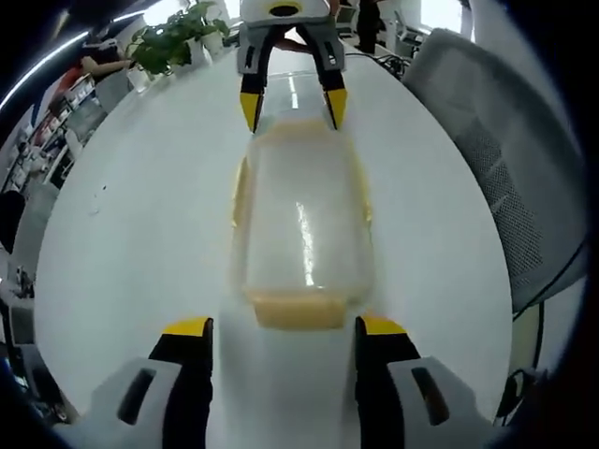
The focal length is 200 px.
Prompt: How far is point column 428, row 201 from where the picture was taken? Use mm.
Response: 157 millimetres

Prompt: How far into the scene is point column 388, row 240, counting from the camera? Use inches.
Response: 5.8 inches

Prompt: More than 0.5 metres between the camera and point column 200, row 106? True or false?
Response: false

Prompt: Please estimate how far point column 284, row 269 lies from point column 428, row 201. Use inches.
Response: 5.7 inches

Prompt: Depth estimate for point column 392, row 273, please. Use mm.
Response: 136 millimetres

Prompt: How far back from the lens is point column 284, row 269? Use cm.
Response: 14.8 centimetres

